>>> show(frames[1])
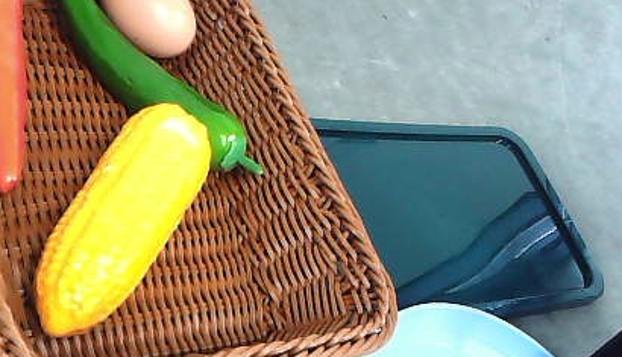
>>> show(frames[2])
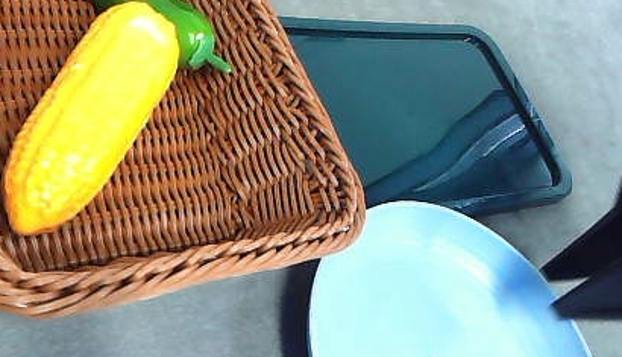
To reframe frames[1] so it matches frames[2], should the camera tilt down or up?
down

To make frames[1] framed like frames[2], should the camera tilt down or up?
down

